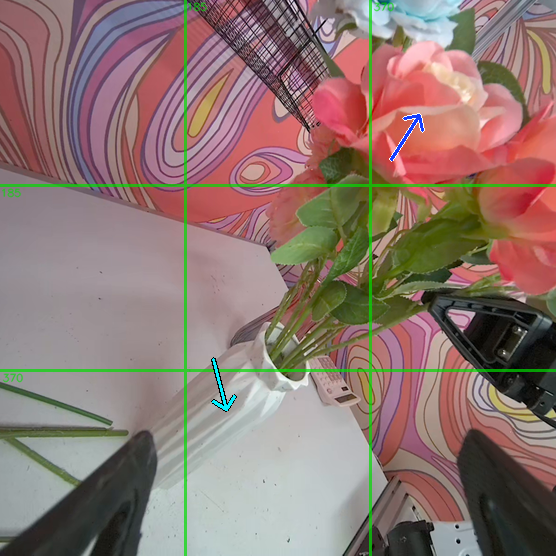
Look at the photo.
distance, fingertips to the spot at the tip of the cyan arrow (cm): 24.0
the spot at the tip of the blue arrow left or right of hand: right
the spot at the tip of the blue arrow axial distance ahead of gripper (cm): 8.1
